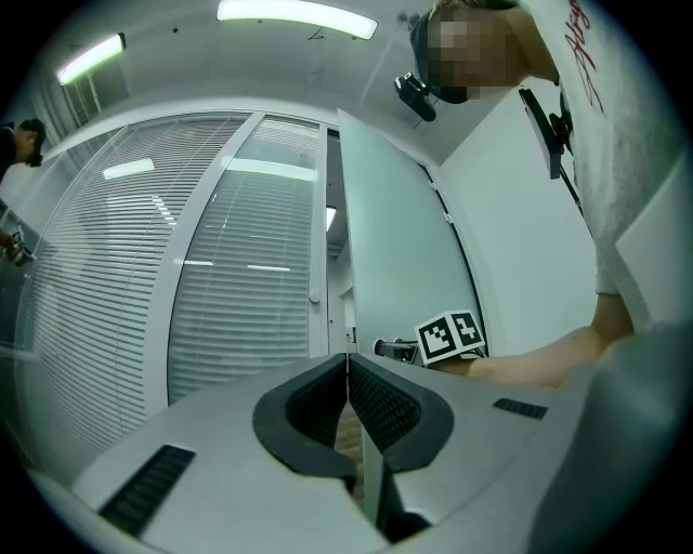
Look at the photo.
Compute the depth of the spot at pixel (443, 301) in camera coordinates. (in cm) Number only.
66.2
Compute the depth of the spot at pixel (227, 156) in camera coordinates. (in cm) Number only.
52.5
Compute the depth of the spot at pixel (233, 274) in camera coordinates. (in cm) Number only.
40.8
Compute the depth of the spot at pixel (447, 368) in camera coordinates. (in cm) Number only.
20.1
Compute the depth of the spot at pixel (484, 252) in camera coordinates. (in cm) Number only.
90.6
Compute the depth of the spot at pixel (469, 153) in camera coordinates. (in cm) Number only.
97.2
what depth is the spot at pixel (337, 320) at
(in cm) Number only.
390.2
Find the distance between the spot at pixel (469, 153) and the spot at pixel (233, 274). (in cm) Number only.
176.9
